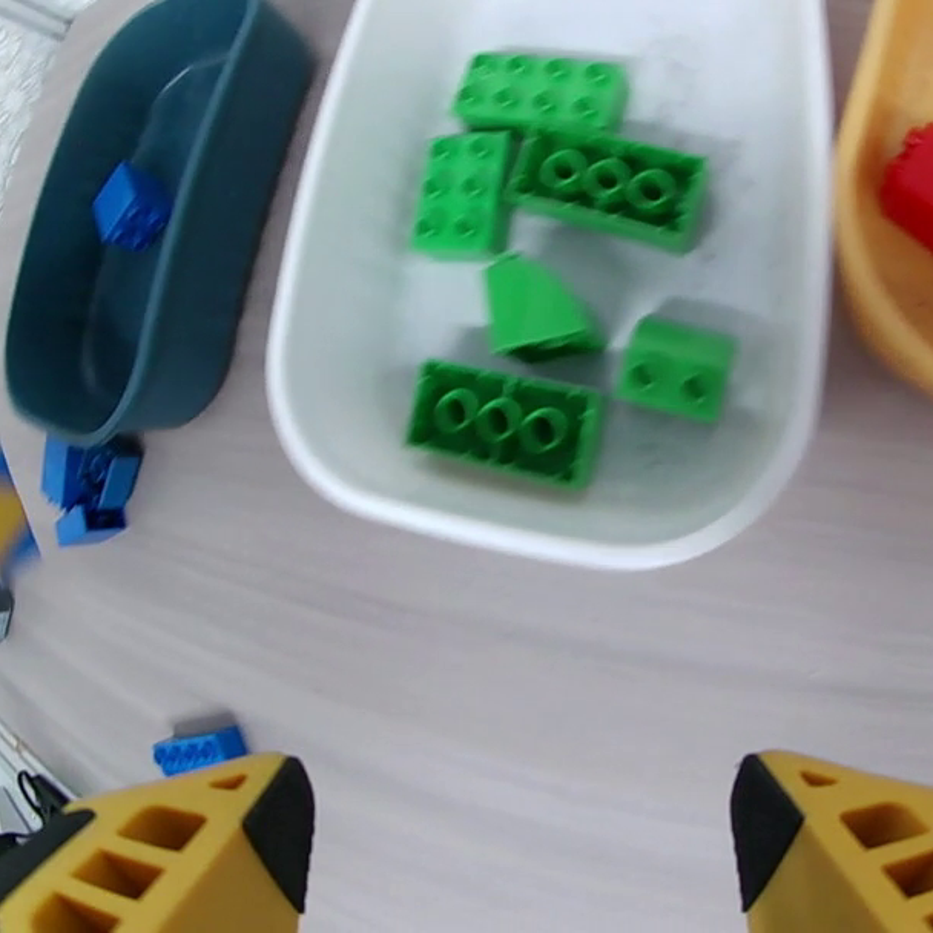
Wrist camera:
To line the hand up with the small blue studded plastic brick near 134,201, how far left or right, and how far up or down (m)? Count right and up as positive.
-0.213, 0.089
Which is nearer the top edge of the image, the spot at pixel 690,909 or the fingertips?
the fingertips
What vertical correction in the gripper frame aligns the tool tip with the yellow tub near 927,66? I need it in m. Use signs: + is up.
0.148
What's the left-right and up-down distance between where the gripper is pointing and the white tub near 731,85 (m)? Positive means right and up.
0.073, 0.123
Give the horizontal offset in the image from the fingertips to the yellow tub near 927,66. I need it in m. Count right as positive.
0.155
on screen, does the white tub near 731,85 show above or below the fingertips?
above
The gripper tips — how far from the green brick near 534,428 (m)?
0.138
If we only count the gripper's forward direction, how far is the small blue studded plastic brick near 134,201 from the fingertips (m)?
0.246
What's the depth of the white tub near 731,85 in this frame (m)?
0.204
